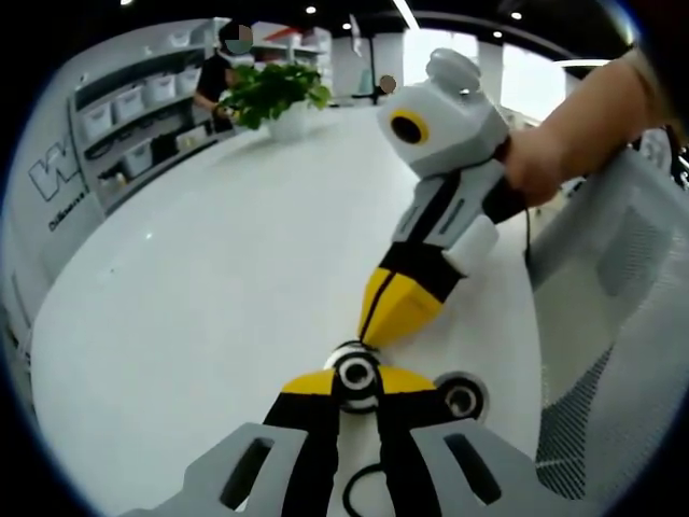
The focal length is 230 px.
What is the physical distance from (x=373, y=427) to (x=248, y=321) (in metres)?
0.126

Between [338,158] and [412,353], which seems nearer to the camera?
[412,353]

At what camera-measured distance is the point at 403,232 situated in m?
0.158

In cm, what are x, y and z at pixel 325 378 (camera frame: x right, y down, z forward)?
(-1.3, 5.4, 9.9)

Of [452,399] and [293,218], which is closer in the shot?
[452,399]

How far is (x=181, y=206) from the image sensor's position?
37.1 cm

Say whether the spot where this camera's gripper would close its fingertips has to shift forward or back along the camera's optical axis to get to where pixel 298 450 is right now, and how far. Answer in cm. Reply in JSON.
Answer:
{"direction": "back", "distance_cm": 6.7}

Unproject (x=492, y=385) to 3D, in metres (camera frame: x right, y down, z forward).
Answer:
(0.096, 0.082, 0.121)

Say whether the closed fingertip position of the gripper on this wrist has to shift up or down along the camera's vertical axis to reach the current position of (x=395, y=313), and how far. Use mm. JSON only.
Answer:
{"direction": "up", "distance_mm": 33}

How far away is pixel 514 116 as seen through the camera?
10.129 ft

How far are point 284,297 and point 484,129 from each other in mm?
191

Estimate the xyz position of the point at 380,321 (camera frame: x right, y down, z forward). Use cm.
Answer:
(1.5, 3.0, 12.1)

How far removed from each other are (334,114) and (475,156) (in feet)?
4.342

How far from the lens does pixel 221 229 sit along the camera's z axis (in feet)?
0.913

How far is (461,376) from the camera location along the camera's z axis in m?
0.113

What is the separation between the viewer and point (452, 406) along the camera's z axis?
0.101 meters

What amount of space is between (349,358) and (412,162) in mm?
139

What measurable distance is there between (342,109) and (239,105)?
1075 millimetres

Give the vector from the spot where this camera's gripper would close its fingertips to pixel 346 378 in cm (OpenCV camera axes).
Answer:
(-0.7, 0.5, 0.3)

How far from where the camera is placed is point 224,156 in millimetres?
638

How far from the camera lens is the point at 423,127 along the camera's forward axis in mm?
116

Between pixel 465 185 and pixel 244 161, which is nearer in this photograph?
pixel 465 185

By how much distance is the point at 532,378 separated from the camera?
4.56 inches

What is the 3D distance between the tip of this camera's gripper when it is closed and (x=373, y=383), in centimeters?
1.1

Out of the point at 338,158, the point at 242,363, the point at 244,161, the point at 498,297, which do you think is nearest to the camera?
the point at 242,363

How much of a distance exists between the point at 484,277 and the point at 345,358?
151 mm

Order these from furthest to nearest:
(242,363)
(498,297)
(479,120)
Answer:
(498,297) → (242,363) → (479,120)
